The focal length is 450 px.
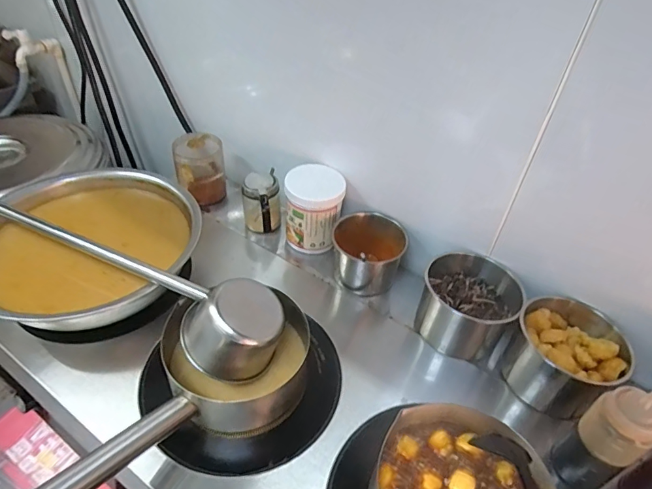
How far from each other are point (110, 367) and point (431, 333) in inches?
21.65

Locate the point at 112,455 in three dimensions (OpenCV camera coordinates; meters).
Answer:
(-0.236, 0.234, 0.493)

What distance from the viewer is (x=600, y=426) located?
0.528 m

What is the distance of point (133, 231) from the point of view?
0.762m

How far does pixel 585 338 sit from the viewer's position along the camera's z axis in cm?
68.0

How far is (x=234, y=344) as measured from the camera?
605mm

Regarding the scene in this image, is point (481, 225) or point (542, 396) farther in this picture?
point (481, 225)

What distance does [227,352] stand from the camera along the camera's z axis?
2.000 ft

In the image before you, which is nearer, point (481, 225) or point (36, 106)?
point (481, 225)

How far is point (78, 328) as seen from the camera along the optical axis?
675 millimetres

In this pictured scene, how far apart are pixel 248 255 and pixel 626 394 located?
705mm

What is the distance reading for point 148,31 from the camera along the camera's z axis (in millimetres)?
1057

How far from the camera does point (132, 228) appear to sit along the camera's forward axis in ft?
2.523

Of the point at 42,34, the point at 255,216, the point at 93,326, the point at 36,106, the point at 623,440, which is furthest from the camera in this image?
the point at 36,106

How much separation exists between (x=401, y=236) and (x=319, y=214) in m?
0.161

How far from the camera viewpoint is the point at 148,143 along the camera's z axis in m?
1.228

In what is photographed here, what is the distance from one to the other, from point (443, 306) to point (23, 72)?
3.781ft

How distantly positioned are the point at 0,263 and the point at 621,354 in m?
0.947

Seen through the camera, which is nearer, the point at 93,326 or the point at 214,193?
the point at 93,326

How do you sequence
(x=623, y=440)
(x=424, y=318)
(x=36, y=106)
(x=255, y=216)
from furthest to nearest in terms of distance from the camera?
(x=36, y=106)
(x=255, y=216)
(x=424, y=318)
(x=623, y=440)

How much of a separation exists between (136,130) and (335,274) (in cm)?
75.6

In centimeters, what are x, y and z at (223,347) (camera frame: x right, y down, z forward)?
(-14.0, 14.0, 60.7)

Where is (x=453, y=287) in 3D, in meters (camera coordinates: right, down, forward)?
(0.212, 0.072, 0.744)
